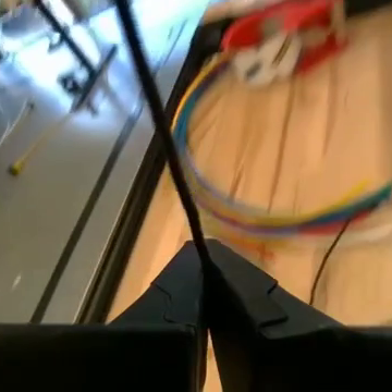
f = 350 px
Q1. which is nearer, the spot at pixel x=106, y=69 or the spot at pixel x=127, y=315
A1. The spot at pixel x=127, y=315

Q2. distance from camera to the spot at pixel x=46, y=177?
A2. 2.23 meters

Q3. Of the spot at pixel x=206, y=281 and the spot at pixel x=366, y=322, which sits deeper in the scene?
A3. The spot at pixel x=366, y=322

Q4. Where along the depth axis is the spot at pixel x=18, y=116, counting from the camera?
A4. 3.10 meters

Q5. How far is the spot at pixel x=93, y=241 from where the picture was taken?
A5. 1.68 meters

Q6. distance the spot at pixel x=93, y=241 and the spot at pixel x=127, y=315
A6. 1.70 meters

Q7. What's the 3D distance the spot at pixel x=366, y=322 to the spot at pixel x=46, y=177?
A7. 2.27 meters

